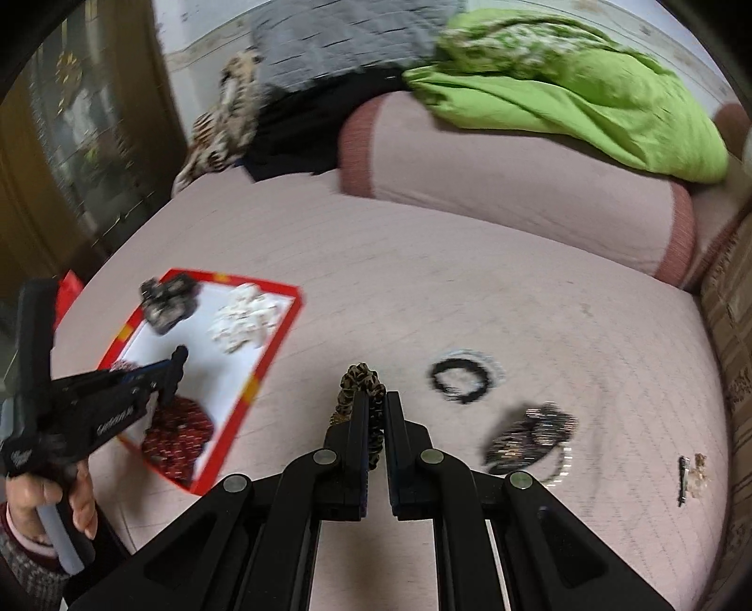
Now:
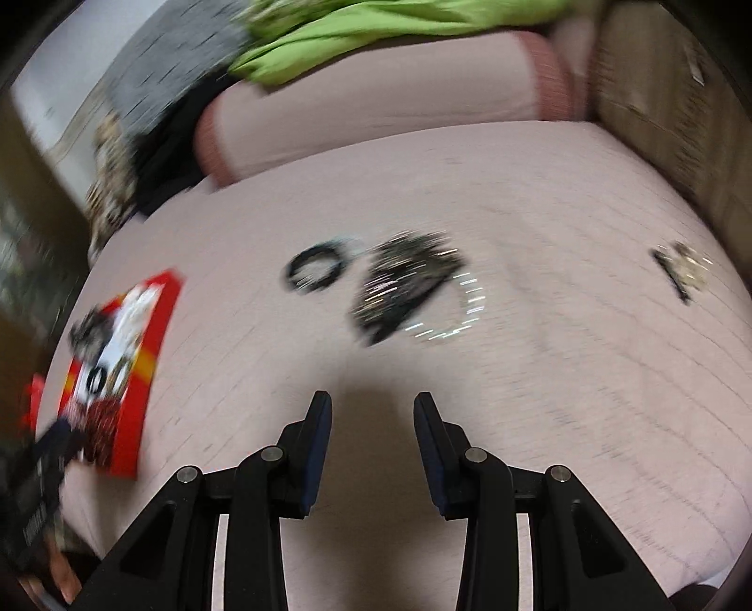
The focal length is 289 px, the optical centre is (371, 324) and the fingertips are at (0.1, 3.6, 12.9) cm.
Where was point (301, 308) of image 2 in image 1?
[438, 412]
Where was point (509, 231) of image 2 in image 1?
[604, 411]
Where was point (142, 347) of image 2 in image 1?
[253, 369]
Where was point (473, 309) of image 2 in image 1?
[561, 473]
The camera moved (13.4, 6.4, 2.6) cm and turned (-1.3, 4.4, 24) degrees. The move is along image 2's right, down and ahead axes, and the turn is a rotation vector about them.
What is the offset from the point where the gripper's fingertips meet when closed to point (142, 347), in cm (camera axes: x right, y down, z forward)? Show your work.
Same point in image 1: (253, 369)
Lens distortion: too large to triangulate
Depth ≈ 23.7 cm
Right of the camera ≈ -24.5 cm
Down from the camera ≈ 2.4 cm
Offset = (right, down, depth) - fingertips = (-24.5, 2.4, 23.7) - (0.1, 3.6, 12.9) = (-24.6, -1.2, 10.8) cm
Is that point where the fingertips would close? no
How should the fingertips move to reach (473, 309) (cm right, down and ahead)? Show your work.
Same point in image 1: (561, 473)
Lens distortion: too large to triangulate
Depth ≈ 19.8 cm
Right of the camera ≈ 7.3 cm
Down from the camera ≈ -1.1 cm
Offset = (right, down, depth) - fingertips = (7.3, -1.1, 19.8) - (0.1, 3.6, 12.9) = (7.2, -4.7, 6.9) cm
Is that point where the fingertips would close? no
